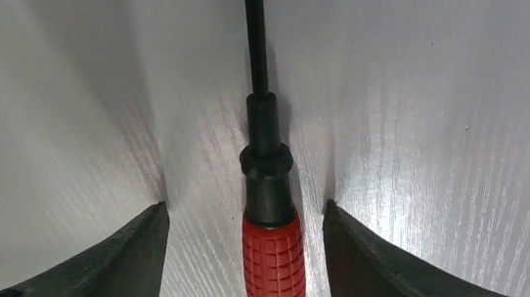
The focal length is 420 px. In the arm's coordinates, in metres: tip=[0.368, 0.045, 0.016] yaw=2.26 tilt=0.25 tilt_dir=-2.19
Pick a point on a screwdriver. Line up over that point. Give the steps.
Screwdriver: at (274, 272)
Where the gripper would land: (245, 212)
Error right in the picture ≈ 0.011 m
Error up in the picture ≈ -0.012 m
Picture right, in the arm's axes = (cos(yaw), sin(yaw)) = (cos(2.26), sin(2.26)) = (-0.636, 0.772)
Picture up, in the arm's axes = (-sin(yaw), cos(yaw)) = (-0.772, -0.636)
Move = error right * picture right + error up * picture up = 0.011 * (-0.636, 0.772) + (-0.012) * (-0.772, -0.636) = (0.002, 0.016) m
Target = tip + move = (0.368, 0.045) + (0.002, 0.016) = (0.370, 0.061) m
Distance to move = sqrt(0.002^2 + 0.016^2) = 0.016 m
Lined up to begin with (within 0.02 m)? 0.016 < 0.02, so yes
